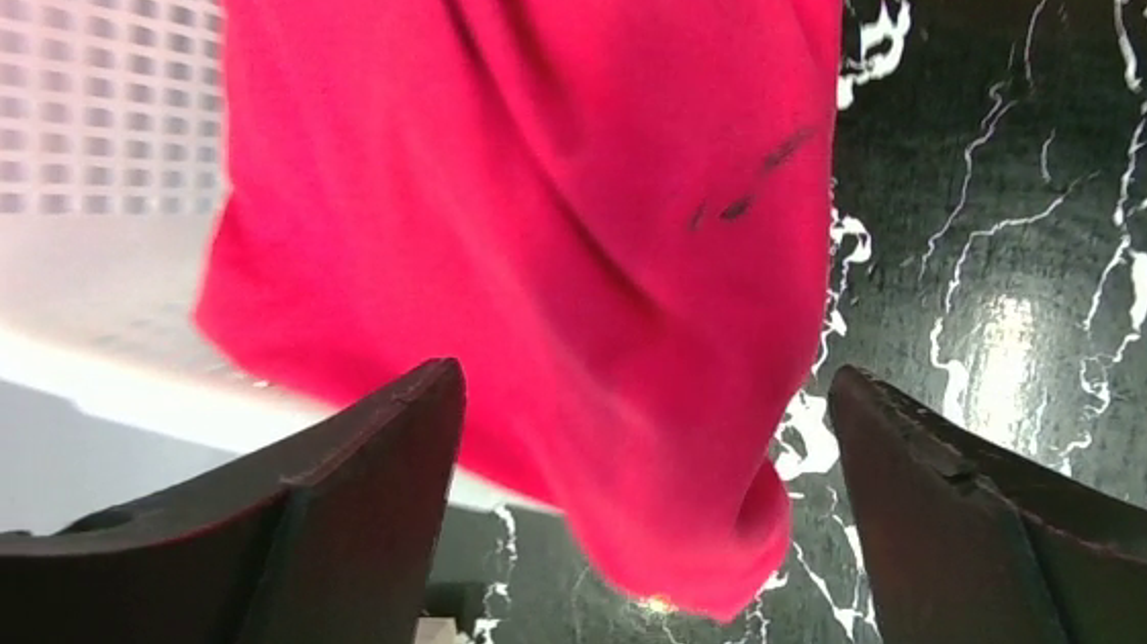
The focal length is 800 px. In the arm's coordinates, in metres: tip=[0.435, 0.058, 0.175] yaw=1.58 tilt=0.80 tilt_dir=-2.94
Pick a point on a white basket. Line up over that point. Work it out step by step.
White basket: at (111, 107)
Where the gripper would land: (657, 376)
Error right in the image ≈ -0.218 m
Error up in the image ≈ 0.069 m
Image right, in the arm's axes = (cos(yaw), sin(yaw)) = (cos(1.58), sin(1.58)) = (-0.009, 1.000)
Image up, in the arm's axes = (-sin(yaw), cos(yaw)) = (-1.000, -0.009)
Move = error right × image right + error up × image up = -0.218 × (-0.009, 1.000) + 0.069 × (-1.000, -0.009) = (-0.067, -0.219) m
New position = tip + move = (0.435, 0.058) + (-0.067, -0.219) = (0.368, -0.161) m
Distance to move = √((-0.067)² + (-0.219)²) = 0.229 m
Lined up to begin with (within 0.02 m)? 0.229 ≥ 0.02, so no
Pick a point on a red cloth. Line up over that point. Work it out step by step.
Red cloth: at (534, 52)
Where the gripper would land: (657, 376)
Error right in the image ≈ -0.032 m
Error up in the image ≈ 0.068 m
Image right, in the arm's axes = (cos(yaw), sin(yaw)) = (cos(1.58), sin(1.58)) = (-0.009, 1.000)
Image up, in the arm's axes = (-sin(yaw), cos(yaw)) = (-1.000, -0.009)
Move = error right × image right + error up × image up = -0.032 × (-0.009, 1.000) + 0.068 × (-1.000, -0.009) = (-0.068, -0.033) m
New position = tip + move = (0.435, 0.058) + (-0.068, -0.033) = (0.367, 0.025) m
Distance to move = √((-0.068)² + (-0.033)²) = 0.076 m
Lined up to begin with (within 0.02 m)? 0.076 ≥ 0.02, so no
